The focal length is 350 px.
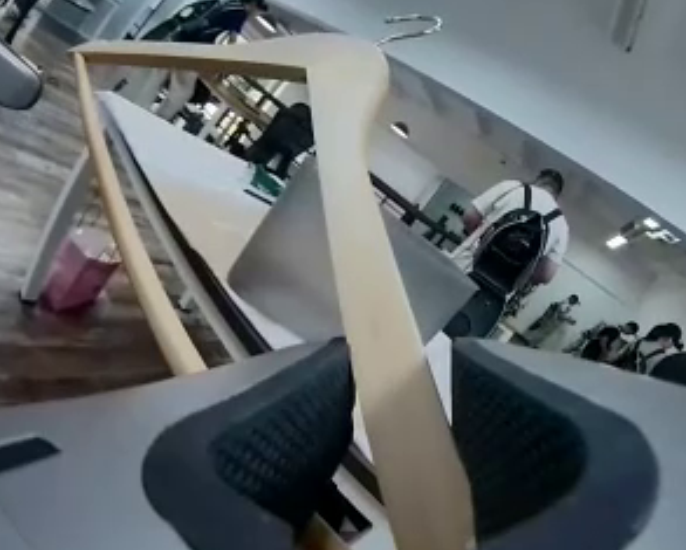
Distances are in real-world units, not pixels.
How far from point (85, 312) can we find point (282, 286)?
1.282 m

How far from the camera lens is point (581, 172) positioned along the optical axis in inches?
108.66

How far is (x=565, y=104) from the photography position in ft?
8.820

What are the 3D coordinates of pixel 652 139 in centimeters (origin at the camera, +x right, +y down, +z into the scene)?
(279.4, -105.2, 231.0)

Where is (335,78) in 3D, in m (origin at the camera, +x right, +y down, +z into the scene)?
(-0.005, -0.087, 0.142)

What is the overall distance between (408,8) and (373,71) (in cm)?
466.3

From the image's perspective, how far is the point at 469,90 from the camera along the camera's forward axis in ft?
10.340

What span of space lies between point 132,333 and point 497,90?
11.718ft

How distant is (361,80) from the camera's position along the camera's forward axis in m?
0.140

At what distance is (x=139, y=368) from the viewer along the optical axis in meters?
1.424

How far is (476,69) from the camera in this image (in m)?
3.105

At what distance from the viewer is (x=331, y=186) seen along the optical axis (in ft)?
0.415

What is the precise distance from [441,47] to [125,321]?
3839 mm

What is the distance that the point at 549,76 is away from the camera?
2745 mm

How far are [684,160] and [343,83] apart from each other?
371.7 cm

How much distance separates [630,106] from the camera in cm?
237.5

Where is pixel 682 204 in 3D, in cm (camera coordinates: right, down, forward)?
(291.1, -39.9, 222.2)

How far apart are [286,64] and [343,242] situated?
0.327ft
